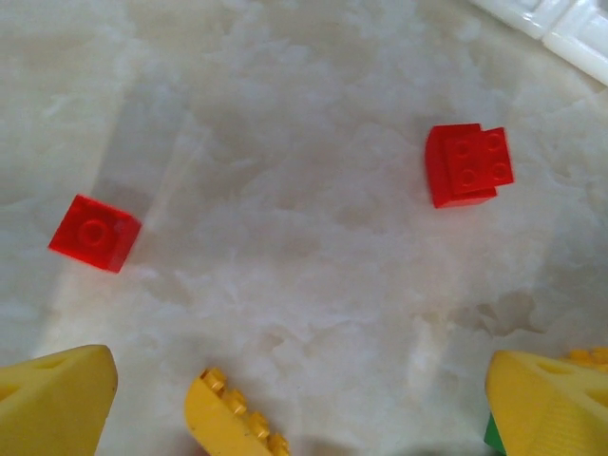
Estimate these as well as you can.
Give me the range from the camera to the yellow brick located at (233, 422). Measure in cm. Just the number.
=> 17.2
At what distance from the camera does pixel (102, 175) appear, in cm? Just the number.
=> 22.1
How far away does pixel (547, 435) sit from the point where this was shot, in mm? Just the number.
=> 73
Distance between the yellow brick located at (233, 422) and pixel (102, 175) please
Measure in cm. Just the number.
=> 15.7
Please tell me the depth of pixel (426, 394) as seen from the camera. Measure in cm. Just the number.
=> 21.7
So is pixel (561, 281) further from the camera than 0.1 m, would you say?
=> Yes
